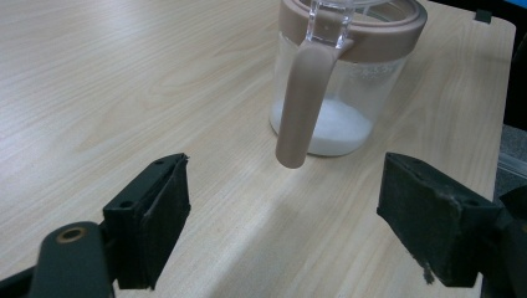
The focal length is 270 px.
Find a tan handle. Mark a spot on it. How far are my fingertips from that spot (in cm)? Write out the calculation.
Where the fingertips would meet: at (286, 167), depth ≈ 11.4 cm
Tan handle: at (317, 56), depth ≈ 11.5 cm
Forward = object depth - fingertip depth = 11.5 - 11.4 = 0.1 cm
Right of the fingertips ≈ 1.3 cm
Down from the fingertips ≈ -4.7 cm
Total distance = √(forward² + right² + down²) = √(0.1² + 1.3² + (-4.7)²) = 4.9 cm
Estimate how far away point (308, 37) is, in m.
0.119
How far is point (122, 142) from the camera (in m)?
0.190
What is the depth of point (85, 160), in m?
0.177
